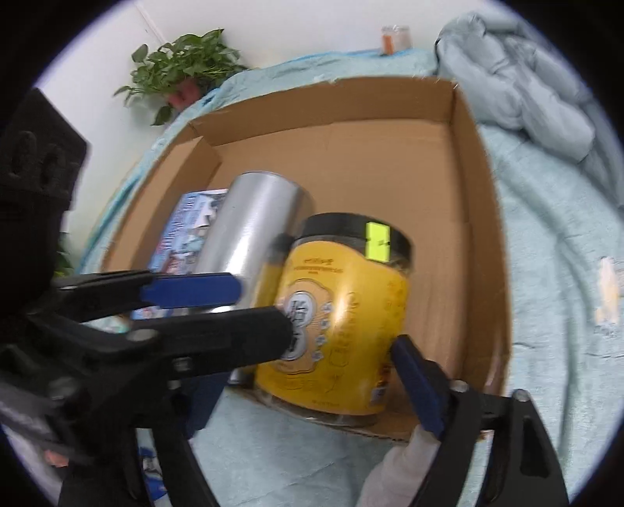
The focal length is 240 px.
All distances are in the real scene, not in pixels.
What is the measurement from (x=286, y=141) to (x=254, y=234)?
23.9 centimetres

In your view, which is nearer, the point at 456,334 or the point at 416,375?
the point at 416,375

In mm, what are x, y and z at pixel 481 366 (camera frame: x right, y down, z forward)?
(105, 62, 115)

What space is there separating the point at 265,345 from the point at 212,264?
4.13 inches

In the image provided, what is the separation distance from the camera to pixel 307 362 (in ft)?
0.351

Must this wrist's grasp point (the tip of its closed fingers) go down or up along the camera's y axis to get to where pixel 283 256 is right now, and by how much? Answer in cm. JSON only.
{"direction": "up", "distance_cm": 4.5}

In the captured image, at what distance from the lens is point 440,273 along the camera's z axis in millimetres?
183

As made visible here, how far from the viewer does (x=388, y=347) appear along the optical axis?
11.4cm

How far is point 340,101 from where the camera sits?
0.271 metres

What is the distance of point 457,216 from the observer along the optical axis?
19.6 centimetres

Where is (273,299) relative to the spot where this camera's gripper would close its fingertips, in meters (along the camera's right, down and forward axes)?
(-0.029, -0.015, 0.030)

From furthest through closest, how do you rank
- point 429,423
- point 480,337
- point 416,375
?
point 480,337 > point 416,375 > point 429,423

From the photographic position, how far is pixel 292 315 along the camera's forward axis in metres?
0.119

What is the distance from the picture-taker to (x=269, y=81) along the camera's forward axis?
553 millimetres

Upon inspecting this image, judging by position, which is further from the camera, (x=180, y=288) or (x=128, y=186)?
(x=128, y=186)

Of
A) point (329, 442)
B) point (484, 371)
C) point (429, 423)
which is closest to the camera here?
point (429, 423)

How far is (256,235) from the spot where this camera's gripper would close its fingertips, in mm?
80

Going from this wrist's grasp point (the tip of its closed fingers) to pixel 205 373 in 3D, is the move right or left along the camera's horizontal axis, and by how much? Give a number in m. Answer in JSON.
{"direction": "left", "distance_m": 0.033}

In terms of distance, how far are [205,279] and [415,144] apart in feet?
0.889

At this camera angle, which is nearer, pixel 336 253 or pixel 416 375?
pixel 416 375

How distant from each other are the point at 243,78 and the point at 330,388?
2.810 ft

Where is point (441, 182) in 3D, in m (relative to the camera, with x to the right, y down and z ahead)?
(0.133, -0.090, 0.216)

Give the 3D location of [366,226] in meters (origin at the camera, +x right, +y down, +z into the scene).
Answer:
(0.027, -0.022, 0.125)

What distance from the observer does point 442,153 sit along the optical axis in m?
0.228

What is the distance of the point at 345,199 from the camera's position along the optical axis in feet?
0.804

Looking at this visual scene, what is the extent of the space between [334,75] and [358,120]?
0.313 meters

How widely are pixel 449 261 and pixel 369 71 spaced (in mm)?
521
